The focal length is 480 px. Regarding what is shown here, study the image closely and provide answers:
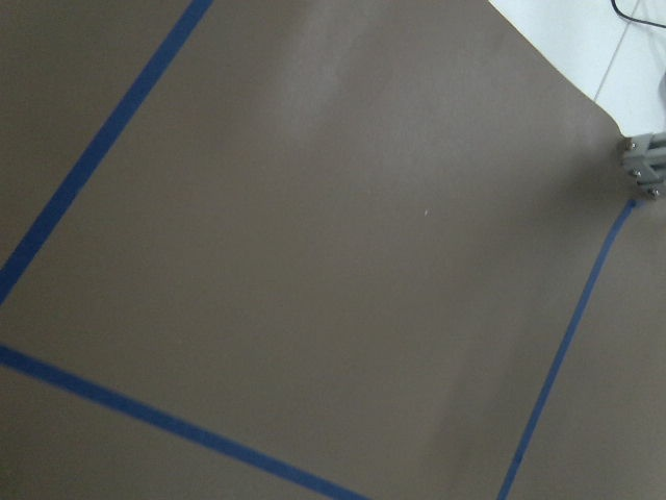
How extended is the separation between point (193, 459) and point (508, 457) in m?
0.26

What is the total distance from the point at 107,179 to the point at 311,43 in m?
0.16

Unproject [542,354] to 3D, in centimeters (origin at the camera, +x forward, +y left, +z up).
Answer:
(42.3, -18.3, -9.0)

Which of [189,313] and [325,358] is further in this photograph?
[325,358]

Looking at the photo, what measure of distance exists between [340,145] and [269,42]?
0.08 m

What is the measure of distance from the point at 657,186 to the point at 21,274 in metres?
0.53

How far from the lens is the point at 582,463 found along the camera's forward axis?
0.44 metres

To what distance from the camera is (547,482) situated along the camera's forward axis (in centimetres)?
42.8

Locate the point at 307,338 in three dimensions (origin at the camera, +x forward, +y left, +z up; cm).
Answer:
(33.5, 1.8, -6.0)

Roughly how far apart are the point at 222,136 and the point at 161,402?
170 millimetres

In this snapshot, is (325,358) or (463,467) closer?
(325,358)

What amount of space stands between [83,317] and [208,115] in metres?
0.14

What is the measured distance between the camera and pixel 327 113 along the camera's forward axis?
33.8 cm

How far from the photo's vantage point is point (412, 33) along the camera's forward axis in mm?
364

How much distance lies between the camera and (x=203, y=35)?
0.995 ft

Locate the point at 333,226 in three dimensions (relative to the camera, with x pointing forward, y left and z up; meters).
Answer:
(0.341, 0.000, 0.018)

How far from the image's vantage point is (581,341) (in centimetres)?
44.1

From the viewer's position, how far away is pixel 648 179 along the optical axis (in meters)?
0.46

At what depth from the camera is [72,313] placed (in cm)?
27.7

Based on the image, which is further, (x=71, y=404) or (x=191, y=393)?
(x=191, y=393)

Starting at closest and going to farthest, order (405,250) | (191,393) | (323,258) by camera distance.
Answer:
(191,393), (323,258), (405,250)

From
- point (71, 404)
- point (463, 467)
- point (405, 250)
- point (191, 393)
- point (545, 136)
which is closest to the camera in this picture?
point (71, 404)

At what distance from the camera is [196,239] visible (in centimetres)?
30.4
